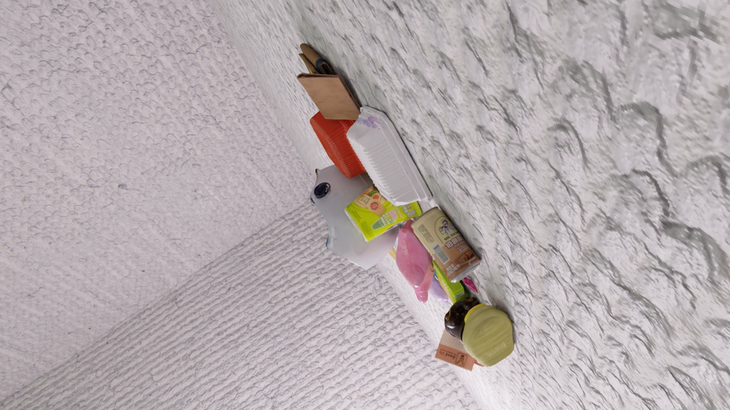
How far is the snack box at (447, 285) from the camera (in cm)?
111.1
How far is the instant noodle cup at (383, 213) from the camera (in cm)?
102.6
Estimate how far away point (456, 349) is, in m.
1.097
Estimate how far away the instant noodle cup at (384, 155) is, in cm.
87.8
